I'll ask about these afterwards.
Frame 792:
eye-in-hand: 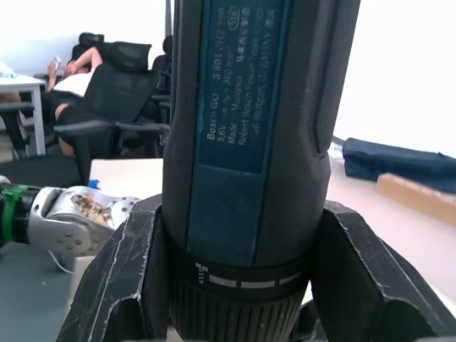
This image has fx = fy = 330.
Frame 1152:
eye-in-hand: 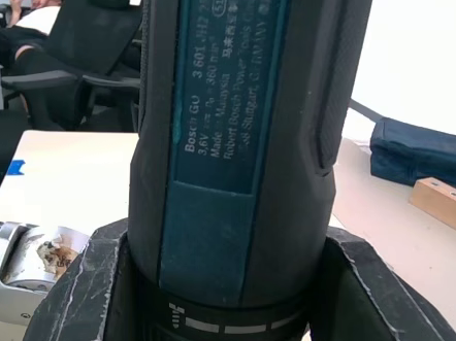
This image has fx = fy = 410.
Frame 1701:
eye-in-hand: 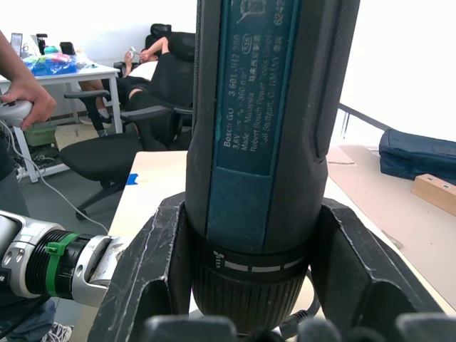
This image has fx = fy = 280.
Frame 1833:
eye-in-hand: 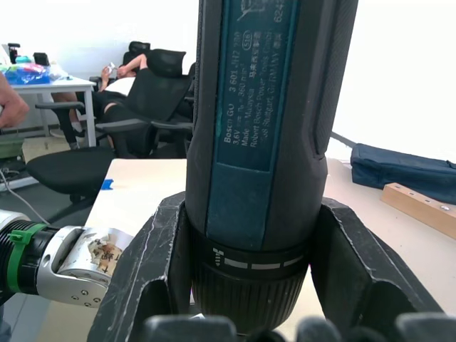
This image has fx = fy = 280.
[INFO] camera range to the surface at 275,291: 7.5 centimeters
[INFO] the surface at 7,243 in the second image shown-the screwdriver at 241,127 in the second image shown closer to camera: the screwdriver at 241,127 in the second image shown
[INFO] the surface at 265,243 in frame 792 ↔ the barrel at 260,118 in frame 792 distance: 2.6 centimeters
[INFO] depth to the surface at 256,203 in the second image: 6.1 centimeters
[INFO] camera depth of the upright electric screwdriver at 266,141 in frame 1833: 6.0 centimeters
